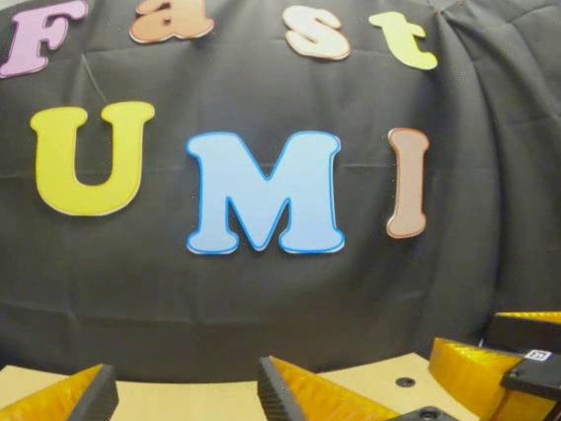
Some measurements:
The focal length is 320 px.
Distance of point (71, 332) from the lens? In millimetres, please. 613 mm
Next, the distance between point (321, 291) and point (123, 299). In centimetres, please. 50.3 cm
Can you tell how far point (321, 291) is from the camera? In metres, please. 0.798 m
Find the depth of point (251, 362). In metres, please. 0.739 m
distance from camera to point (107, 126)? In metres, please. 0.659 m
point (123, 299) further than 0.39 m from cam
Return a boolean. true
